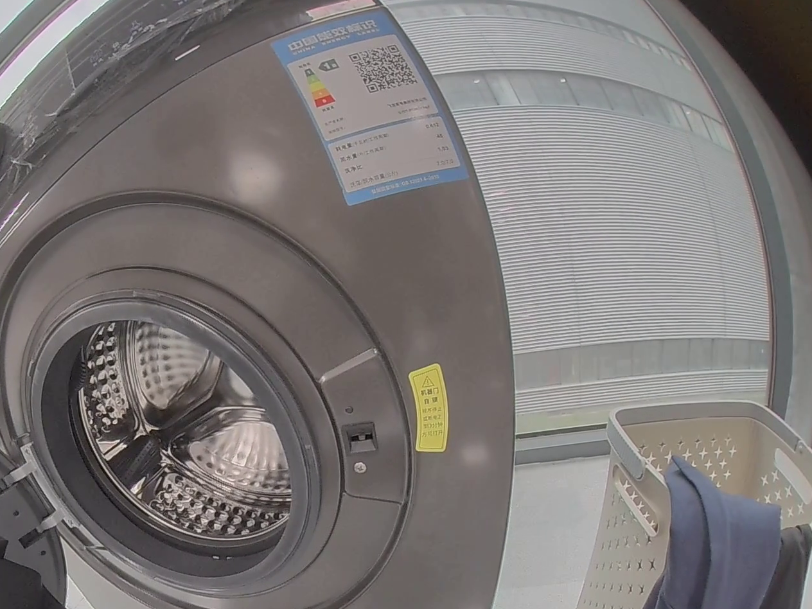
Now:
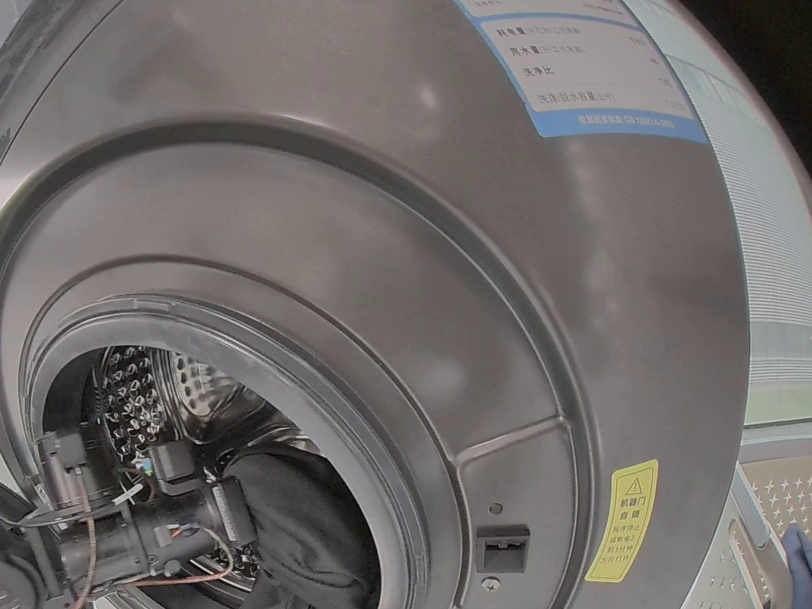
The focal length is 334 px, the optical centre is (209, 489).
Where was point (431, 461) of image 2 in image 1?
[307, 383]
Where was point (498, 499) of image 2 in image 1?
[350, 403]
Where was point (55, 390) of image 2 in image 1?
[58, 358]
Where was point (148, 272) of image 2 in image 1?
[142, 275]
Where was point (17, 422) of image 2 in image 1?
[10, 391]
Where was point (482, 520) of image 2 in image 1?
[343, 419]
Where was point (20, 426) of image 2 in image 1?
[14, 394]
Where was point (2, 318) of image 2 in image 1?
[21, 300]
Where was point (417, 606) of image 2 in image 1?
[317, 494]
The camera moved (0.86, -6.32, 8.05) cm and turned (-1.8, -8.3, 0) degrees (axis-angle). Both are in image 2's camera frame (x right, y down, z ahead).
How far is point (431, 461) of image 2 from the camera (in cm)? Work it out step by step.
Same point in image 1: (307, 383)
Lens distortion: too large to triangulate
Depth by eye ≈ 11.0 cm
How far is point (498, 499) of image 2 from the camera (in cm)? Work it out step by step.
Same point in image 1: (350, 403)
Lens distortion: too large to triangulate
Depth by eye ≈ 9.9 cm
